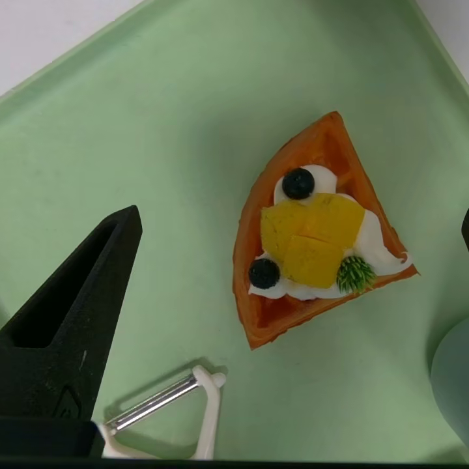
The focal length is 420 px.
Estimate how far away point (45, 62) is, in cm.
21.9
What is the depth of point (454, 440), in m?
0.221
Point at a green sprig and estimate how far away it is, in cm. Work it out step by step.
Position in the image: (354, 277)
Endpoints: (337, 274), (375, 274)
Size in the image = 375 − 337 = 38 px
Real size ≈ 1.5 cm
Distance from the camera = focal length × real size ÷ size in the image = 420 × 1.5 ÷ 38 = 16.6 cm
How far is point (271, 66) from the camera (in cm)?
21.6
